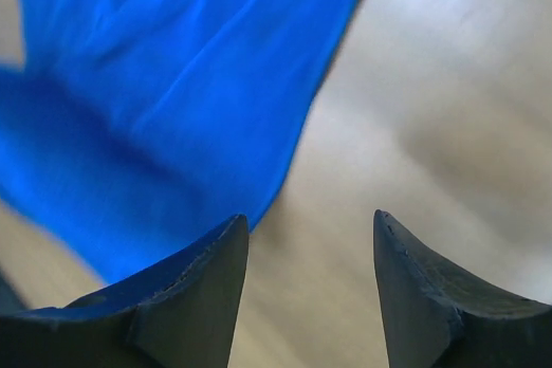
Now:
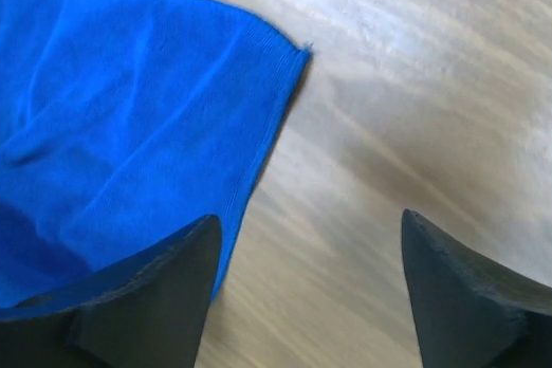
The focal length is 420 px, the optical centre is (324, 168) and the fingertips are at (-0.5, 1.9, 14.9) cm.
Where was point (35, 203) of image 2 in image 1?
[111, 100]
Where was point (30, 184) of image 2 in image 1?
[107, 81]
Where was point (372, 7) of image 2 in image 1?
out of view
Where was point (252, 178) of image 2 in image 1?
[319, 73]
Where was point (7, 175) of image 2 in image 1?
[87, 71]
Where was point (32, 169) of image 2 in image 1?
[109, 66]
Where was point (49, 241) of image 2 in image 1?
[122, 136]
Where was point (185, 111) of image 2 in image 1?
[256, 3]
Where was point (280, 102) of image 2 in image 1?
out of view
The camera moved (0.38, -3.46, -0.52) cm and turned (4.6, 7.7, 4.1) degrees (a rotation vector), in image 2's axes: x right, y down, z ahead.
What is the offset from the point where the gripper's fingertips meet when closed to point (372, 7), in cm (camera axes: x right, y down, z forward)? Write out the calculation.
Same point in image 1: out of view, so can't triangulate
Estimated depth ≈ 17.9 cm
Right of the camera = (x - centre x) * depth / focal length = (372 - 324) * 17.9 / 420 = 2.0 cm
Down from the camera = (y - centre y) * depth / focal length = (7 - 168) * 17.9 / 420 = -6.9 cm
Offset = (right, down, depth) - fingertips = (2.0, -6.9, 17.9) - (-0.5, 1.9, 14.9) = (2.5, -8.8, 3.0) cm
Would closing now pinch that exact spot? no
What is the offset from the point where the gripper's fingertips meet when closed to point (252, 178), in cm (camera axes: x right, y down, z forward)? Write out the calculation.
Same point in image 1: (319, 73)
Lens distortion: small
With the camera's turn undone = (319, 73) rotated by (-4.6, -7.7, -4.1) degrees = (257, 110)
Disparity in y = 110 - 178 = -68 px
Pixels from centre = 110 - 168 = -58 px
Depth = (focal length * move down - pixels from centre * move ahead) / disparity = (420 * (-3.46) - (-58) * (-0.52)) / (-68) = (-1453.2 - 30.16) / (-68) = -1483.36 / (-68) = 21.8 cm
Right of the camera = (x - centre x) * depth / focal length = (252 - 324) * 21.8 / 420 = -3.7 cm
Down from the camera = (y - centre y) * depth / focal length = (178 - 168) * 21.8 / 420 = 0.5 cm
Offset = (right, down, depth) - fingertips = (-3.7, 0.5, 21.8) - (-0.5, 1.9, 14.9) = (-3.2, -1.4, 6.9) cm
Would closing now pinch that exact spot? no
